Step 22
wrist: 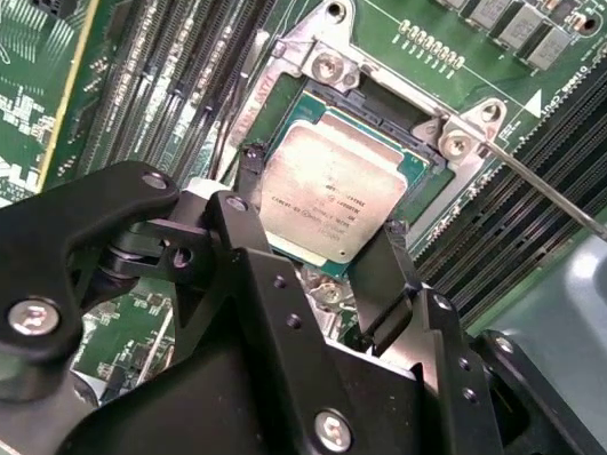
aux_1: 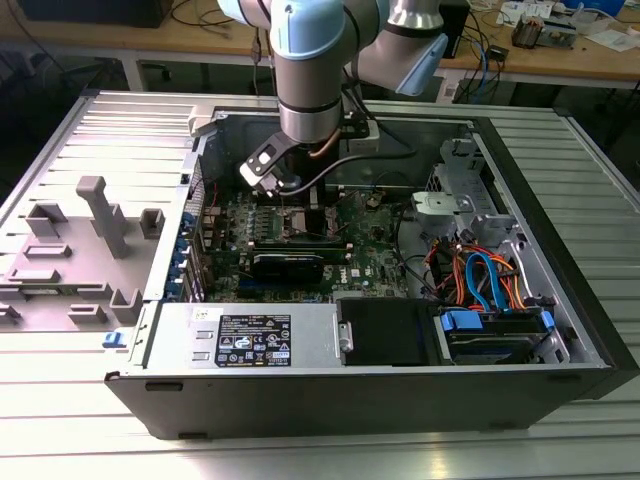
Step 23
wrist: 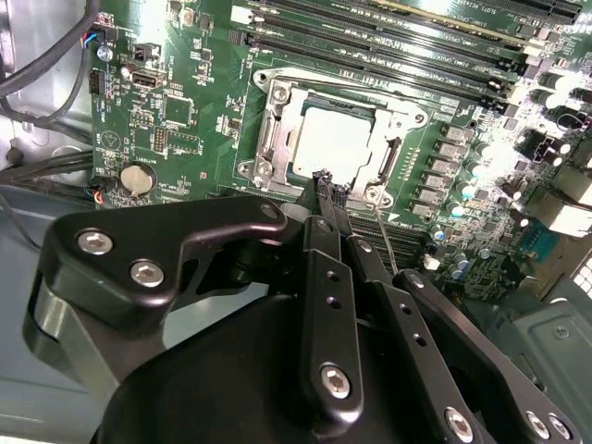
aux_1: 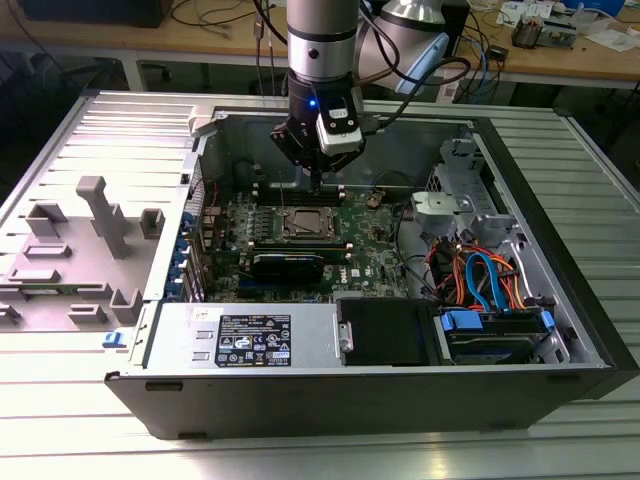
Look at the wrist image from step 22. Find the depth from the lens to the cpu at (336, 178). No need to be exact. Somewhere near 14 cm.
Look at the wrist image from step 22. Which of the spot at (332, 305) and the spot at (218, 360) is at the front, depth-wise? Going with the spot at (218, 360).
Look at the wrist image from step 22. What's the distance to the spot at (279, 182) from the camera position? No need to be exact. 14 cm or so.
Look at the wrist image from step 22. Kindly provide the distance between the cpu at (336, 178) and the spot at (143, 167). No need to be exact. Around 6 cm, point to point.
